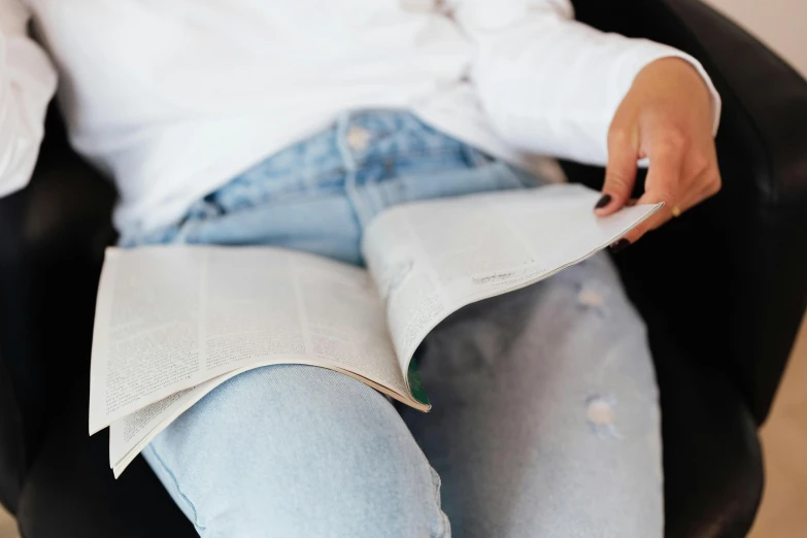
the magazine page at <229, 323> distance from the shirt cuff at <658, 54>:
14.4 inches
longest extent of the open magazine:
15.7 inches
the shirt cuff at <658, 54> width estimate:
3.0 inches
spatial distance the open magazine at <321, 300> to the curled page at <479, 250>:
4.6 inches
